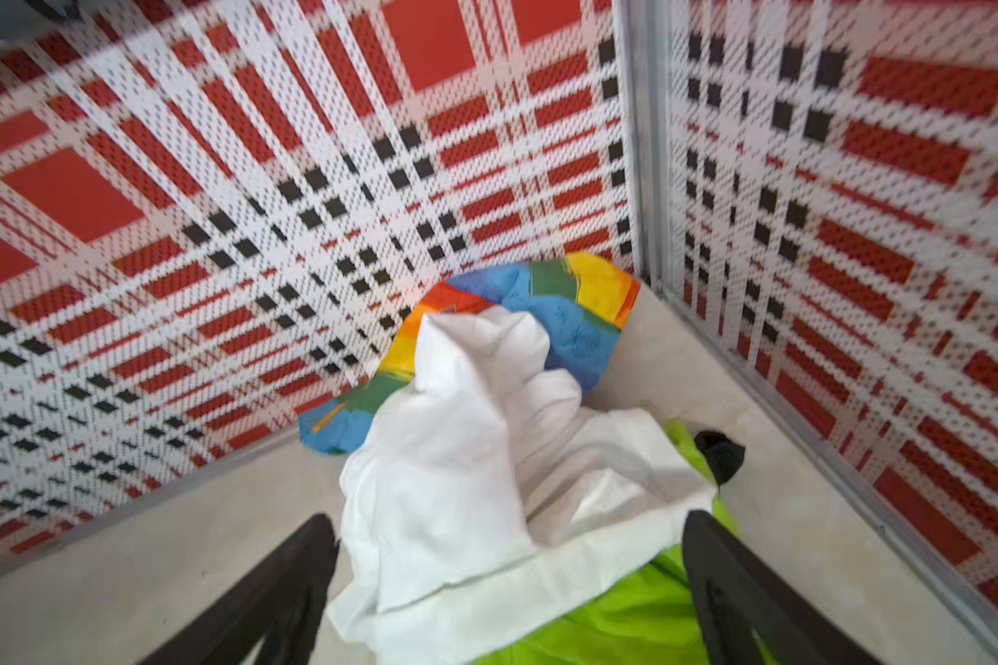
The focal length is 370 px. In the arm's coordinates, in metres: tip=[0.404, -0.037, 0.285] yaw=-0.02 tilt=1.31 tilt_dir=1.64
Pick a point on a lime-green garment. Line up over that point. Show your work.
Lime-green garment: at (637, 624)
Spot straight below the gripper: (599, 654)
Offset right in the picture ≈ 0.024 m
Offset up in the picture ≈ 0.011 m
Picture right, in the arm's axes = (cos(yaw), sin(yaw)) = (cos(-0.02), sin(-0.02)) = (1.000, -0.020)
Picture up, in the arm's axes = (-sin(yaw), cos(yaw)) = (0.020, 1.000)
Move = offset right × picture right + offset up × picture up = 0.024 × (1.000, -0.020) + 0.011 × (0.020, 1.000) = (0.024, 0.011) m
Goal = tip + move = (0.404, -0.037) + (0.024, 0.011) = (0.428, -0.026) m
Distance to move = √(0.024² + 0.011²) = 0.026 m
Lined up before moving (within 0.02 m)? 0.026 ≥ 0.02, so no
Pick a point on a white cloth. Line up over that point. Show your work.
White cloth: at (515, 497)
Spot straight below the gripper: (599, 654)
Offset right in the picture ≈ -0.031 m
Offset up in the picture ≈ 0.063 m
Picture right, in the arm's axes = (cos(yaw), sin(yaw)) = (cos(-0.02), sin(-0.02)) = (1.000, -0.020)
Picture up, in the arm's axes = (-sin(yaw), cos(yaw)) = (0.020, 1.000)
Move = offset right × picture right + offset up × picture up = -0.031 × (1.000, -0.020) + 0.063 × (0.020, 1.000) = (-0.030, 0.064) m
Goal = tip + move = (0.404, -0.037) + (-0.030, 0.064) = (0.374, 0.027) m
Distance to move = √((-0.030)² + 0.064²) = 0.071 m
Lined up before moving (within 0.02 m)? 0.071 ≥ 0.02, so no
